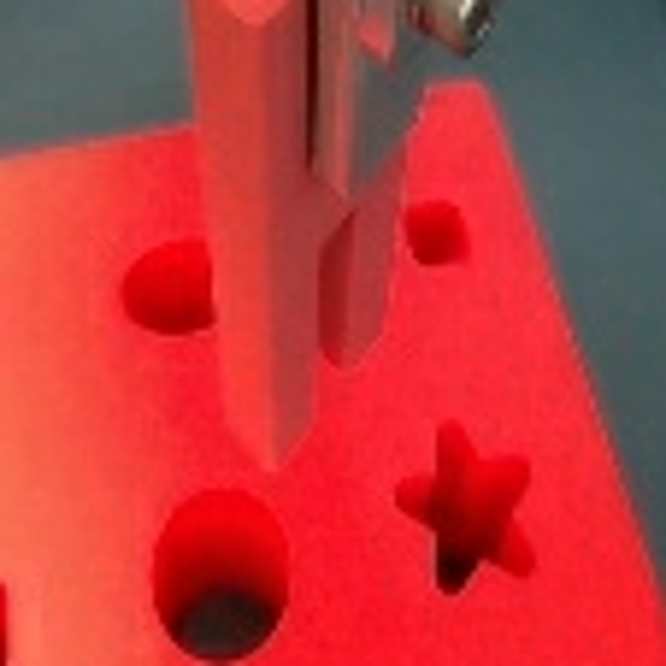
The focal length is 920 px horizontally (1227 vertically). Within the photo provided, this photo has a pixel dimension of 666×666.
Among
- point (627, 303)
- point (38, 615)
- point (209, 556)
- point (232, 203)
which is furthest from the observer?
point (627, 303)

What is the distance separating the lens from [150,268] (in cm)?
27.8

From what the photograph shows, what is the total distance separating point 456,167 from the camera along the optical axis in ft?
0.98

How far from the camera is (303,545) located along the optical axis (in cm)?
23.8

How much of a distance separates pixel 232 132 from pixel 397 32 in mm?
29

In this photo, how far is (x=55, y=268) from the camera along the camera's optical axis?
0.27m

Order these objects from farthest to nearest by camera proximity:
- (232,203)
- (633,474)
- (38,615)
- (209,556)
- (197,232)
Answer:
(633,474), (197,232), (209,556), (38,615), (232,203)

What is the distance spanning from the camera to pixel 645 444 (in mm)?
318

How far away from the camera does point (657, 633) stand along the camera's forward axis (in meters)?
0.24

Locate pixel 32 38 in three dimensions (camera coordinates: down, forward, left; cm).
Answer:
(-9.5, 38.2, 12.9)

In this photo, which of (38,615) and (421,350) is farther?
(421,350)

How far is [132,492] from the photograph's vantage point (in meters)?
0.24

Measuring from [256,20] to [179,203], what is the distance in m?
0.17

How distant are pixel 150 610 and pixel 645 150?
0.824ft

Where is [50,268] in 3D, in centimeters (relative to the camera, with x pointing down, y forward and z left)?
(-1.5, 26.9, 8.5)

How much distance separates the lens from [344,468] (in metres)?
0.25

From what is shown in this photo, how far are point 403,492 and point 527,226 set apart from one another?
80mm

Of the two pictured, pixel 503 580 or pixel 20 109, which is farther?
pixel 20 109

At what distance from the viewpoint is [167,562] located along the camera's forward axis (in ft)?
0.80

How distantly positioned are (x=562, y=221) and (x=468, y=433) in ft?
0.41

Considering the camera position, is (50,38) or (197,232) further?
(50,38)

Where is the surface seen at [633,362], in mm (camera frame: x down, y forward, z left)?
(7, 332, -105)
